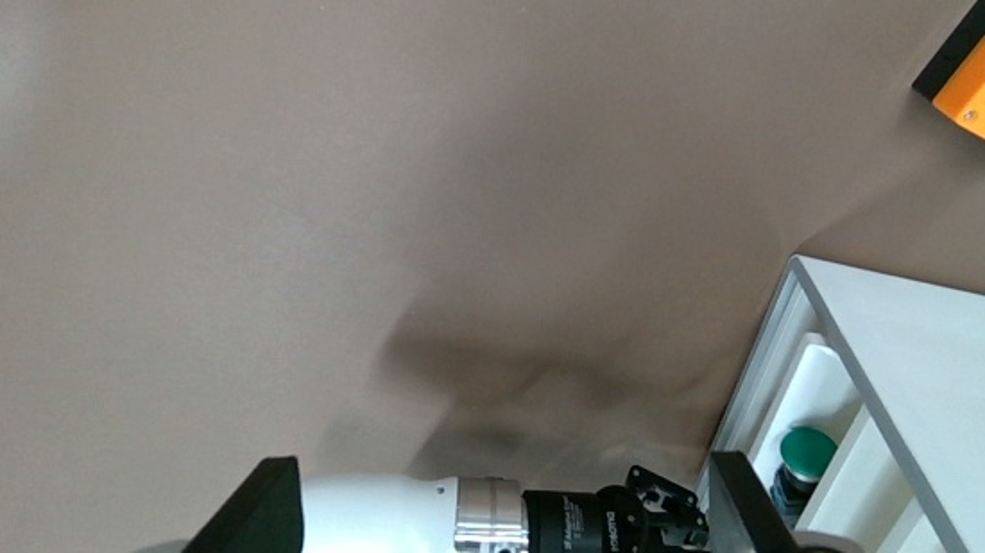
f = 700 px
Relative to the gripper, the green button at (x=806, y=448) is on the right.
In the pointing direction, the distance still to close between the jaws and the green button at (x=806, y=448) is 297 mm.
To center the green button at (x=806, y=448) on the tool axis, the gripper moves 191 mm right and 138 mm down.
